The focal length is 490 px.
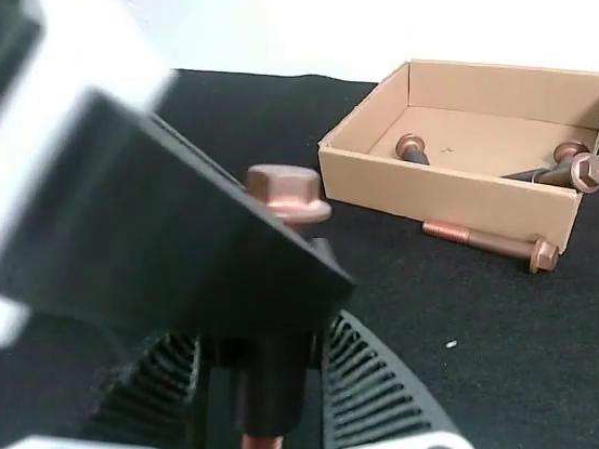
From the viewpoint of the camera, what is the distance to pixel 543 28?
38.9 centimetres

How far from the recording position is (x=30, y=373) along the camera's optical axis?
25.5 cm

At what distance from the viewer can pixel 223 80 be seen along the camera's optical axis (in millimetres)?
560

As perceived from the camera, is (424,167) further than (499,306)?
Yes

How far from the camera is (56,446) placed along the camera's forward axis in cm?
7.4

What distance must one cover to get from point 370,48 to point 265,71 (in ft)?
0.436

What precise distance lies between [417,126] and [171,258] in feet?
1.182

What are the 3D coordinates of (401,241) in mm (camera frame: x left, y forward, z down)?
(-62, 297, 11)

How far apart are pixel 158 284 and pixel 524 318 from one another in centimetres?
21.7

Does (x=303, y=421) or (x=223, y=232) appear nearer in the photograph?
(x=223, y=232)

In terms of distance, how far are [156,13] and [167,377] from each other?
1.913 ft

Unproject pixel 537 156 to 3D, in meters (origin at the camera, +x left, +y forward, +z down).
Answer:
(-0.164, 0.341, -0.047)

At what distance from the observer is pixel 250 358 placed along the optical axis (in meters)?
0.116

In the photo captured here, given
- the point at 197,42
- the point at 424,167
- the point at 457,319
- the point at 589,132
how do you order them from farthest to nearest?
the point at 197,42 → the point at 589,132 → the point at 424,167 → the point at 457,319

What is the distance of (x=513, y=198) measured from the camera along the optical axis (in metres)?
0.263

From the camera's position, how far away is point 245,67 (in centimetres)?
56.4

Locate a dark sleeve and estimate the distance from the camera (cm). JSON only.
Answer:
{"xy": [269, 388], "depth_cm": 11.7}

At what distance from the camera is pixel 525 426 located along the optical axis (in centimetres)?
19.7
